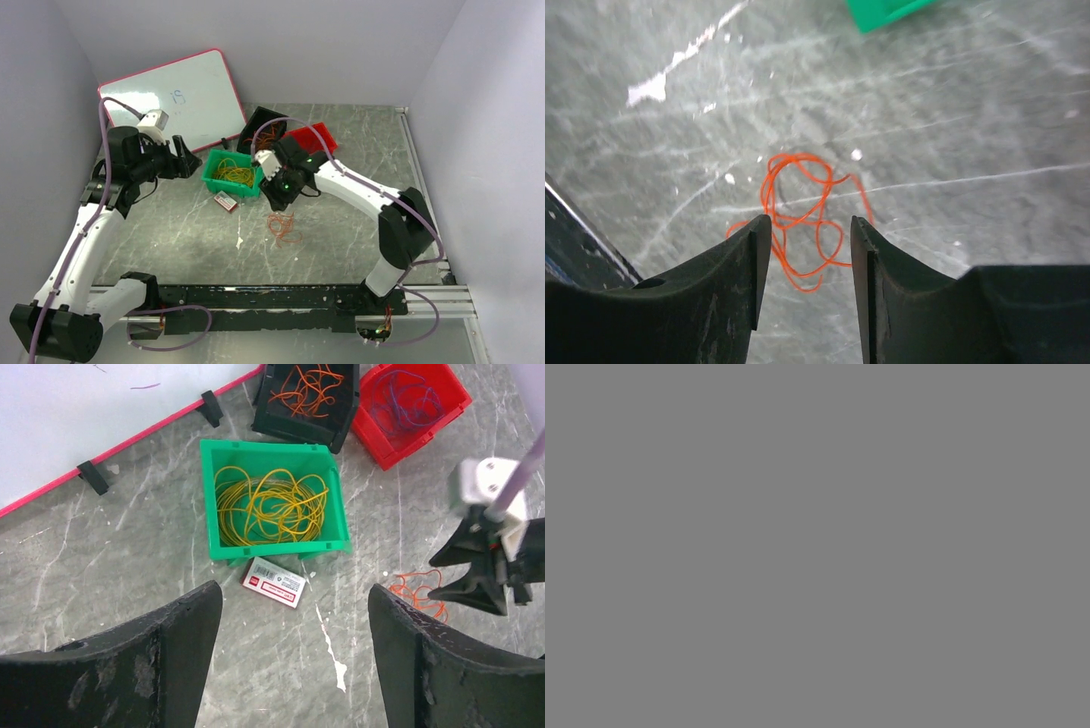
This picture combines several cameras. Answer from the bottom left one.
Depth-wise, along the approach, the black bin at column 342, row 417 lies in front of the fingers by 321 mm.
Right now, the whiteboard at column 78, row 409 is 299 mm from the gripper tips.
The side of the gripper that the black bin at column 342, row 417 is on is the right.
